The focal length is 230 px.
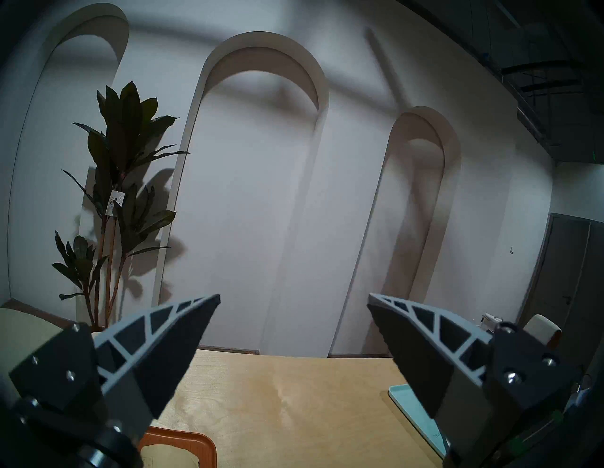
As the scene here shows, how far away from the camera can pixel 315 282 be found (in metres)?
1.609

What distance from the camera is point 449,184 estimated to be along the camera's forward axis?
1944 mm

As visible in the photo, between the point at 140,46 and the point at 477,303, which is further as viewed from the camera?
the point at 477,303

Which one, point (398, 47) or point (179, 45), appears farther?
point (398, 47)

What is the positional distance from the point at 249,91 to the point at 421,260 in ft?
6.574

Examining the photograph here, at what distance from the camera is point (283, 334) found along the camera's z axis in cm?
161.0

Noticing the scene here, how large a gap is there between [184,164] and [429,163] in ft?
6.548

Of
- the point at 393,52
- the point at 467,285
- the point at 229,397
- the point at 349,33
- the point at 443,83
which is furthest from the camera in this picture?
the point at 467,285

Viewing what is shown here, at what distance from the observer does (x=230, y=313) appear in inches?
65.08

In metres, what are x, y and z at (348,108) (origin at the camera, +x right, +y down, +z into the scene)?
(0.335, -0.820, 1.457)

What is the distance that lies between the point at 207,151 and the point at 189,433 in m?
1.466

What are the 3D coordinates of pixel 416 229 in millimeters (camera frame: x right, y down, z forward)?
(1080, -32, 2031)

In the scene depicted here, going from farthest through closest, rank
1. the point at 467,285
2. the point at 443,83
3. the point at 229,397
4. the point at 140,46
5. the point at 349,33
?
the point at 467,285, the point at 443,83, the point at 349,33, the point at 140,46, the point at 229,397

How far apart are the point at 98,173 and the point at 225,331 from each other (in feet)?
4.324

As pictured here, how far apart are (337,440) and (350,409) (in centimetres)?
10.0

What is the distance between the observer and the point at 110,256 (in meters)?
1.045

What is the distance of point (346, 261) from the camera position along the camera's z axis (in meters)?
1.648

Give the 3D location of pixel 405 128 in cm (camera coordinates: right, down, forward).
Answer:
(90.7, -87.8, 182.9)

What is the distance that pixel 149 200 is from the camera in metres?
1.123

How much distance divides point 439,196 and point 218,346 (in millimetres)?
2292

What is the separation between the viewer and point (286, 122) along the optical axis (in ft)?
5.073

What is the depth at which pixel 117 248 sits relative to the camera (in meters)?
1.145

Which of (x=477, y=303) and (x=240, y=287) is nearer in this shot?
(x=240, y=287)
